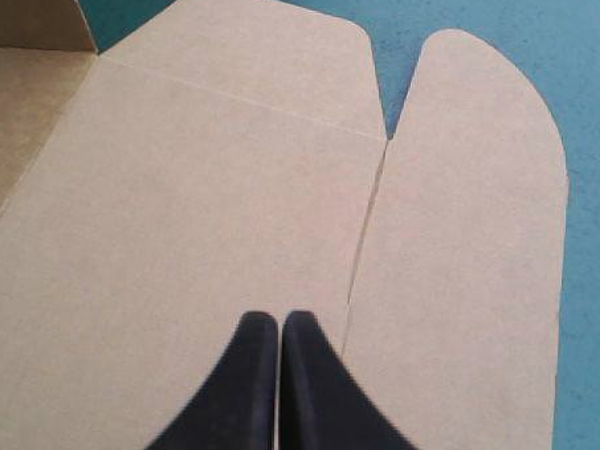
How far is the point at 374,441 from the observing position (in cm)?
8.0

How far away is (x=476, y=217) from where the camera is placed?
0.362 m

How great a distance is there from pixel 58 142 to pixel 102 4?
0.122 metres

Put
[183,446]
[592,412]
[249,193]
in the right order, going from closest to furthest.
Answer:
[183,446]
[592,412]
[249,193]

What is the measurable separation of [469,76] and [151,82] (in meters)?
0.200

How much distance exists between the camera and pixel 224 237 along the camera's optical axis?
0.347 m

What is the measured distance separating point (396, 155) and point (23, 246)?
21.1 cm

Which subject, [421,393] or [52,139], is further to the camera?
[52,139]

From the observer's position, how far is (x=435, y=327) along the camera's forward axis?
1.077ft

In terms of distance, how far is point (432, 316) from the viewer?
1.086 ft

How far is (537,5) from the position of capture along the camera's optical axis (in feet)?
1.474

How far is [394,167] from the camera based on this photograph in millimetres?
377

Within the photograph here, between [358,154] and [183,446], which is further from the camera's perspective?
[358,154]

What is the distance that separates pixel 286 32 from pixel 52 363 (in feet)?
0.829

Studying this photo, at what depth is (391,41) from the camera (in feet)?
1.409

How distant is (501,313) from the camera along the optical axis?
0.334 m

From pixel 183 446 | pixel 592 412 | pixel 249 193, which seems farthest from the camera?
pixel 249 193

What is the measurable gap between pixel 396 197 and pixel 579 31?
18.7 cm

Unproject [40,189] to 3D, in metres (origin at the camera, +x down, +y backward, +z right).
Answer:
(-0.019, -0.355, -0.143)

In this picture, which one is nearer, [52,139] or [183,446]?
[183,446]

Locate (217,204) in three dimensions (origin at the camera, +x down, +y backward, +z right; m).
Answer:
(-0.011, -0.357, -0.045)

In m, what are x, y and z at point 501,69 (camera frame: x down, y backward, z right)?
(-0.099, -0.418, 0.127)

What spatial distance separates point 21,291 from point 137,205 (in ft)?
0.237
